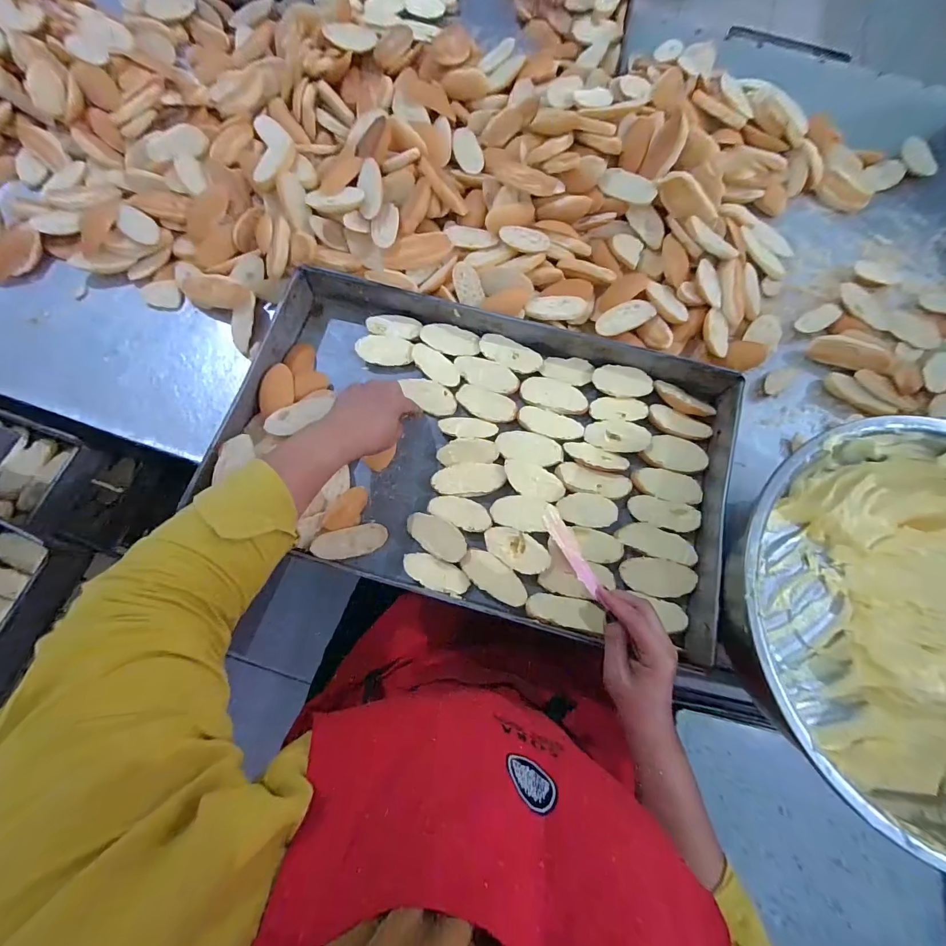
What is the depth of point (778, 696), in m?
0.359
